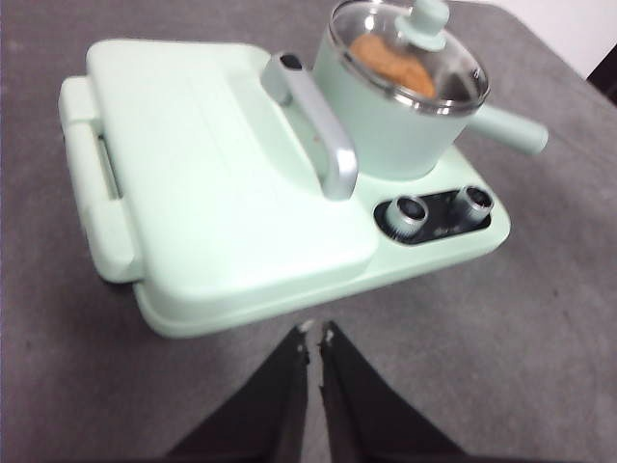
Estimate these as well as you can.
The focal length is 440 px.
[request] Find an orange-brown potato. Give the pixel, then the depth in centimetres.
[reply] 388,62, 37 cm
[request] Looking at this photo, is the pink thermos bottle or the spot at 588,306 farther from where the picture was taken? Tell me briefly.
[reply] I can't find the pink thermos bottle in this picture.
